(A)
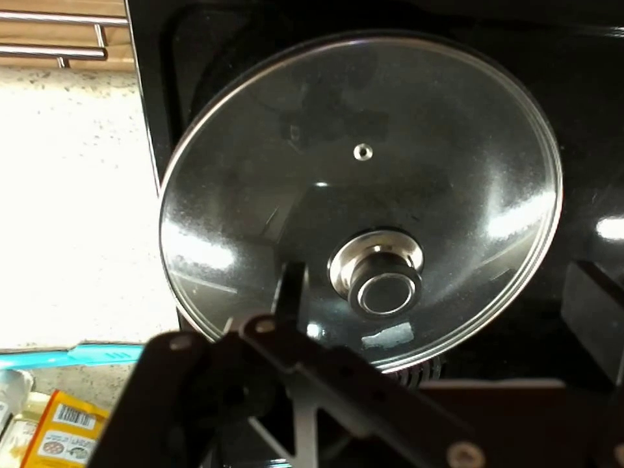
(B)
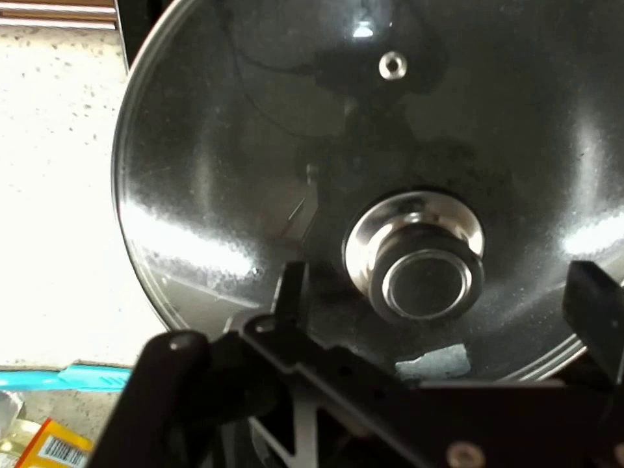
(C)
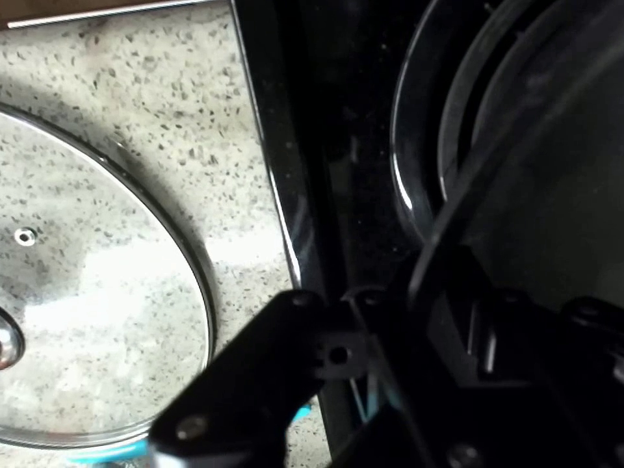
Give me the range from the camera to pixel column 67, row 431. 38 centimetres.
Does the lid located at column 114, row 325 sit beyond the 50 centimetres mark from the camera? No.
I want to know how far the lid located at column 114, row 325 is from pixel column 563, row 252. 27 centimetres.
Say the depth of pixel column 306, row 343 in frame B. 11 centimetres.
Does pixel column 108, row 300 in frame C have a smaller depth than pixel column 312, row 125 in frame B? No.
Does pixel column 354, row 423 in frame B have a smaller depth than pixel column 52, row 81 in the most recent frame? Yes.
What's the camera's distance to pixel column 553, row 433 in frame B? 8 centimetres.
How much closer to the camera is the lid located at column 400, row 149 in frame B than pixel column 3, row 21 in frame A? 34 centimetres.
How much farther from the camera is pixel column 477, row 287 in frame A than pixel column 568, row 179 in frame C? 22 centimetres.
